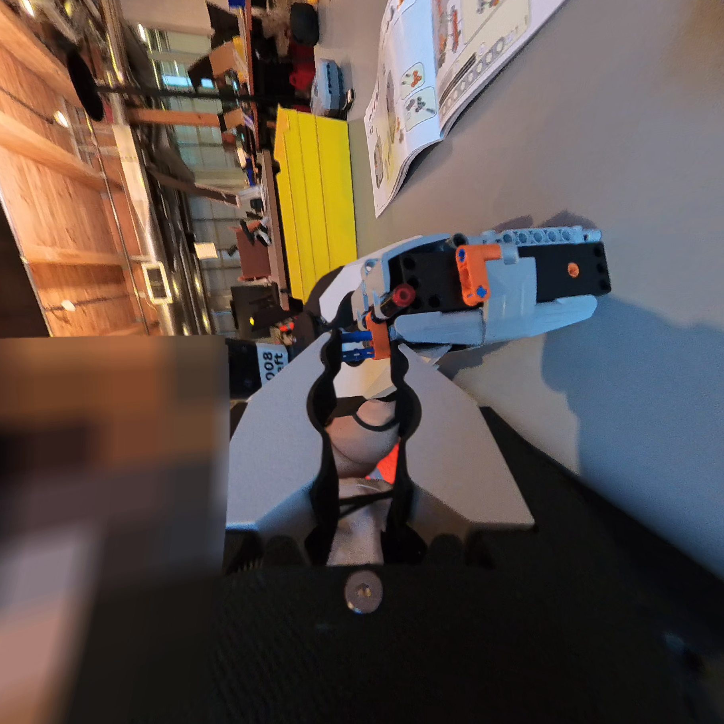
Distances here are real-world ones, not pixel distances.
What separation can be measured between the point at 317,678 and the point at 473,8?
0.316 meters

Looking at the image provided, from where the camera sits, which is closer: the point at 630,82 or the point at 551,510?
the point at 551,510

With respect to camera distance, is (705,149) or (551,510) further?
(705,149)

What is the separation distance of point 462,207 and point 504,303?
15.7cm

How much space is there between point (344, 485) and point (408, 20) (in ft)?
1.486

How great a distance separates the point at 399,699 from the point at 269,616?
0.067ft

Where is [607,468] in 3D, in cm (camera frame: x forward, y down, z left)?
(16.3, 5.6, -12.9)

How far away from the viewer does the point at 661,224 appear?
128mm

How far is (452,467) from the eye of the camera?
0.074m

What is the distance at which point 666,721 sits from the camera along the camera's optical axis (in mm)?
38

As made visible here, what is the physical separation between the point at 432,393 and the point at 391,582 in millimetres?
57

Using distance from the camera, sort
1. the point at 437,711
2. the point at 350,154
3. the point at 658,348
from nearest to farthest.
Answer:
the point at 437,711 → the point at 658,348 → the point at 350,154

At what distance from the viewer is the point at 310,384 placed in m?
0.102

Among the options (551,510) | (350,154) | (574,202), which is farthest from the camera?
(350,154)

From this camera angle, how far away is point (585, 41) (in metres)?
0.148

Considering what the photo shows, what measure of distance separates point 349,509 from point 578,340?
0.280m

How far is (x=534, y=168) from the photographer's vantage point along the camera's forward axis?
184 mm

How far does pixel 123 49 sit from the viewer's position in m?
4.854

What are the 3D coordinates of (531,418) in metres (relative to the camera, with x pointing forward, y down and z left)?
(0.210, 0.038, -0.114)

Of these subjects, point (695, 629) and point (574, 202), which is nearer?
point (695, 629)

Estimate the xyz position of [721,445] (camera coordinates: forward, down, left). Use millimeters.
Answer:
(118, 32, -137)

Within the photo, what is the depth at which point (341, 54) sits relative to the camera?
0.484 metres

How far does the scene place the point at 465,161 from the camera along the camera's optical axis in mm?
243
